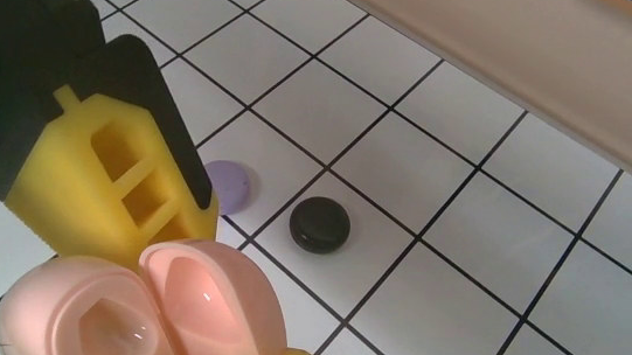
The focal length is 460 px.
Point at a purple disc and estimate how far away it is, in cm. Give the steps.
Pixel: (228, 176)
Opposite edges: (223, 161), (238, 210)
Apparent span = sqrt((238 - 223)**2 + (210 - 161)**2) = 51 px
Actual span ~ 4.5 cm
Distance from the camera = focal length * actual span / apparent span = 460 * 4.5 / 51 = 40.6 cm
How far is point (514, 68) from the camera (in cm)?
47.7
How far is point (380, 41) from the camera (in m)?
0.501
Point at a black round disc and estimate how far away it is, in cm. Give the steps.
Pixel: (319, 221)
Opposite edges: (290, 224), (349, 224)
Apparent span = 349 - 290 = 59 px
Actual span ~ 4.8 cm
Distance from the camera = focal length * actual span / apparent span = 460 * 4.8 / 59 = 37.4 cm
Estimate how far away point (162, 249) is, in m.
0.080
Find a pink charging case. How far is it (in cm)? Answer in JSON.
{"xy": [96, 338], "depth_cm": 7.8}
